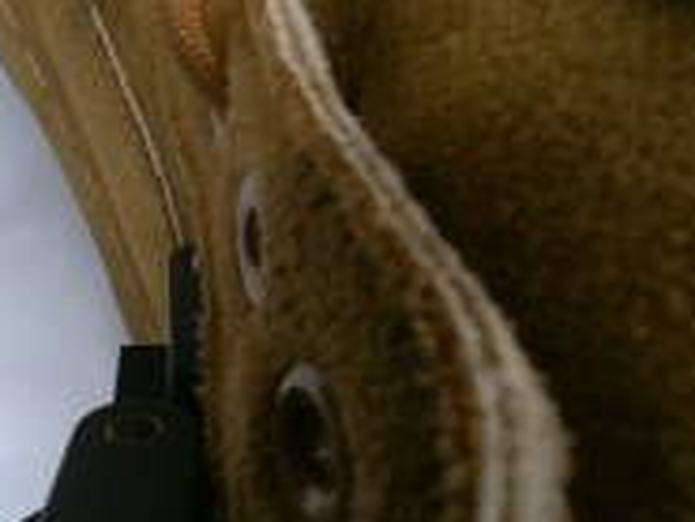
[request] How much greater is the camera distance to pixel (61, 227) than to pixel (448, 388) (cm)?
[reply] Looks like 12.0 centimetres.
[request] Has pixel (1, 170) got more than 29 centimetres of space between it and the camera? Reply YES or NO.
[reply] NO
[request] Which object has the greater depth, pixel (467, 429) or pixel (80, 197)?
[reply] Probably pixel (80, 197).
